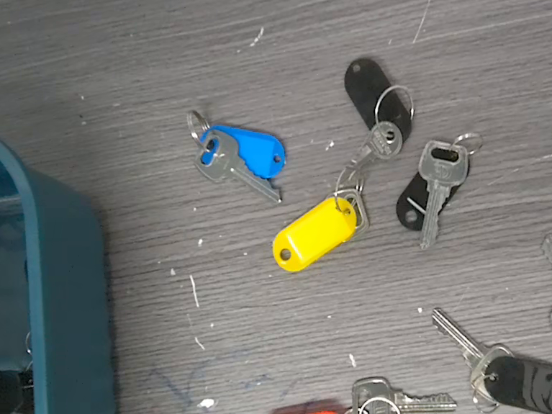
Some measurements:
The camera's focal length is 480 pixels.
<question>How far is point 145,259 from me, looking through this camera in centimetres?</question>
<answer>~29.6 cm</answer>
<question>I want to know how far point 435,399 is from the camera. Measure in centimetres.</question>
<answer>~22.7 cm</answer>
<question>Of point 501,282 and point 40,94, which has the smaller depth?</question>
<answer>point 501,282</answer>
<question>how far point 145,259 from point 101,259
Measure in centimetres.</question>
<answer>~2.1 cm</answer>
